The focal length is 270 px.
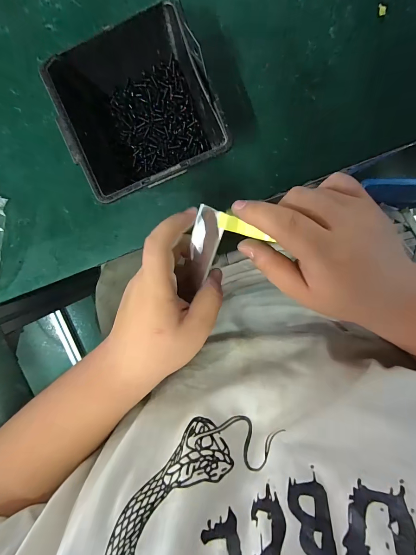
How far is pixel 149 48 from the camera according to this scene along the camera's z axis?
9.33 inches

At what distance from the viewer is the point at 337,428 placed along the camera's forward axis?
17.8cm

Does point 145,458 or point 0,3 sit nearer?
point 145,458

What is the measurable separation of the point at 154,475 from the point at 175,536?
0.137ft

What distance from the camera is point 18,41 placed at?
25.7 centimetres

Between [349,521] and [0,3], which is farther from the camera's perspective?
[0,3]

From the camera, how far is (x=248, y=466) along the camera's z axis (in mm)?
190

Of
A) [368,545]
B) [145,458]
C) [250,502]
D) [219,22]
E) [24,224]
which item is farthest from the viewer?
[24,224]

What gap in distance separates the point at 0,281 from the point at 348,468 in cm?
35.3

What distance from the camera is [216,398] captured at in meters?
0.229

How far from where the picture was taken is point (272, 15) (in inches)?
9.68

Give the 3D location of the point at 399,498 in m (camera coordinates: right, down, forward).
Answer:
(0.096, 0.110, 0.138)

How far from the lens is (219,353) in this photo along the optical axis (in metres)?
0.266

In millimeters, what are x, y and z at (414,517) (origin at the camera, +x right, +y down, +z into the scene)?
(98, 114, 131)

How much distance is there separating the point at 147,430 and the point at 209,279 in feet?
0.434

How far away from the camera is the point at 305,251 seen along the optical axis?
16.4cm

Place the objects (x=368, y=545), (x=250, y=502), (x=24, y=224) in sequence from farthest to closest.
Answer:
(x=24, y=224), (x=250, y=502), (x=368, y=545)

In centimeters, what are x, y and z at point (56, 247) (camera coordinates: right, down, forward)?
(-16.1, -3.3, 28.9)

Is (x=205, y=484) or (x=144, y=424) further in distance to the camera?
(x=144, y=424)

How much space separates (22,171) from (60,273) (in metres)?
0.111

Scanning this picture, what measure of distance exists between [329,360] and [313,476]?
0.090m

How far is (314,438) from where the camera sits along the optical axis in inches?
6.99

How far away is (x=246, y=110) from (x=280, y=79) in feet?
0.139
